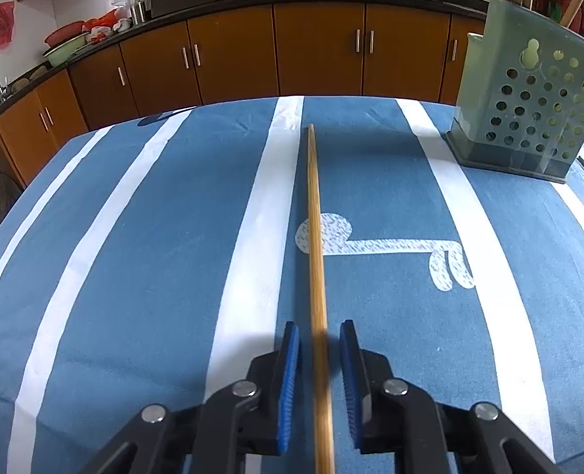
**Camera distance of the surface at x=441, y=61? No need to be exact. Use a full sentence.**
The distance between the lens and the surface at x=441, y=61 is 1.06m.

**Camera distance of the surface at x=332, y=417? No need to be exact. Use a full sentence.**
The distance between the lens and the surface at x=332, y=417 is 0.10m.

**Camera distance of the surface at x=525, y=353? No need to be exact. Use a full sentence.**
The distance between the lens and the surface at x=525, y=353 is 0.10m.

